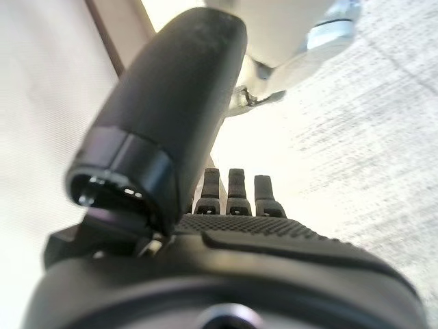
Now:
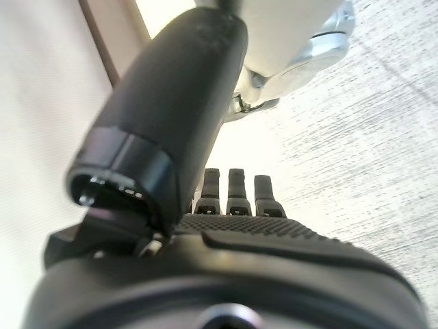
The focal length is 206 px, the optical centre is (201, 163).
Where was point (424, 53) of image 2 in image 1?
[430, 43]
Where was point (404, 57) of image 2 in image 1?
[410, 47]
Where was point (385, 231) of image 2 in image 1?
[394, 222]
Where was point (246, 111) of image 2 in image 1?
[252, 104]
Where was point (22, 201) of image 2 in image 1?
[35, 199]
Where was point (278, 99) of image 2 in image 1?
[284, 92]
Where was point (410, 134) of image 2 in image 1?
[417, 125]
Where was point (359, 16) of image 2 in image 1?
[365, 5]
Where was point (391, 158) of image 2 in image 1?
[399, 149]
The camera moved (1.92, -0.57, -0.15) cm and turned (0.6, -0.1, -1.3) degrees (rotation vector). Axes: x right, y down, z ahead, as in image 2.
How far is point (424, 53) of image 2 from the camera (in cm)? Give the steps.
Same point in image 1: (430, 43)
Lens distortion: too large to triangulate
Depth ~ 42.6 cm
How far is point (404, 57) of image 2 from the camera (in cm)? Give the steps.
Same point in image 1: (410, 47)
Lens distortion: small
With the camera's turn undone = (410, 47) rotated by (-0.6, 0.1, 1.3) degrees = (412, 54)
Parallax in x = 412 - 404 = 8 px, too small to triangulate
Depth ~ 43.6 cm
